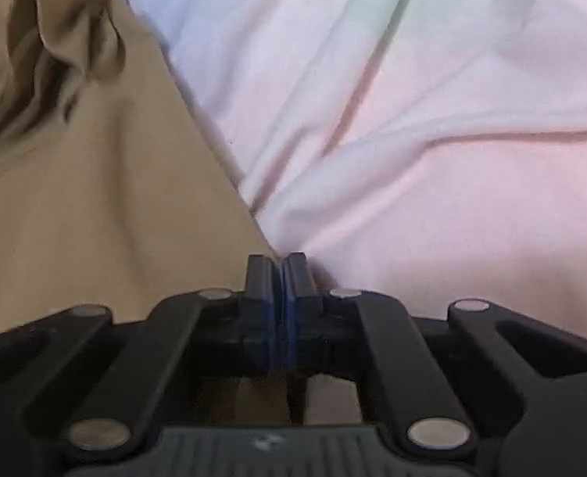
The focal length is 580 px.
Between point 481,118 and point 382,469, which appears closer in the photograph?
point 382,469

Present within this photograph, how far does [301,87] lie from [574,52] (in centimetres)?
9.0

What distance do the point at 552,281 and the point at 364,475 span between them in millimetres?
98

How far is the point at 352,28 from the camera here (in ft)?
0.64

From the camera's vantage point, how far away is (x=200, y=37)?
9.11 inches

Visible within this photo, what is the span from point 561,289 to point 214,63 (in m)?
0.16

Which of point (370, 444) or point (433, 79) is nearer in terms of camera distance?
point (370, 444)

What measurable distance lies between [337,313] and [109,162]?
0.12 m

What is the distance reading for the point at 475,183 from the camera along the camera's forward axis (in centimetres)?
15.1

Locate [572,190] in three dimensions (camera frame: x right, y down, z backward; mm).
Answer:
(74, -10, -141)

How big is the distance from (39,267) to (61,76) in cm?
9.7

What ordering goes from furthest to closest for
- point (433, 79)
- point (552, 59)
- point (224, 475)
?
point (433, 79) > point (552, 59) > point (224, 475)

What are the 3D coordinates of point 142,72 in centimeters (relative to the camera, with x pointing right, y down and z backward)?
(-5.8, -6.2, -20.9)

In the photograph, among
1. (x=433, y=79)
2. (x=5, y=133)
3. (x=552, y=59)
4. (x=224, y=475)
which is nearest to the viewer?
(x=224, y=475)

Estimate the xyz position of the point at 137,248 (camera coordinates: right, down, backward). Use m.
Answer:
(-0.042, 0.003, -0.155)

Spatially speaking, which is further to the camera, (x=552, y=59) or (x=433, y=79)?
(x=433, y=79)

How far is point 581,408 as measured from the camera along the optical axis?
6.4 cm

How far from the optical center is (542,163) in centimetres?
14.6

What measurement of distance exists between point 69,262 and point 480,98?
126mm

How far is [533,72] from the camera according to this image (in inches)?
5.91

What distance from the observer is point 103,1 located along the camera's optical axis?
8.76 inches

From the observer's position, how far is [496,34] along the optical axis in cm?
16.8

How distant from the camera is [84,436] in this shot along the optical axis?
61 mm
